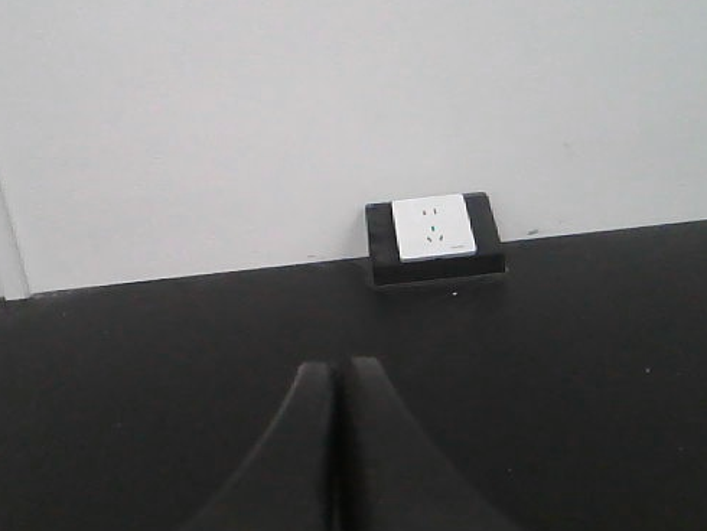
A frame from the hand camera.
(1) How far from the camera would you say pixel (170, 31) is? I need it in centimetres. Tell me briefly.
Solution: It's roughly 75.3 cm from the lens.
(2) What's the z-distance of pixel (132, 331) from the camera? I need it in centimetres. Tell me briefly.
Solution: Maybe 74.1 cm.
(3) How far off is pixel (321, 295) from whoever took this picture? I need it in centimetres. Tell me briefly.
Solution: Its depth is about 78.1 cm.
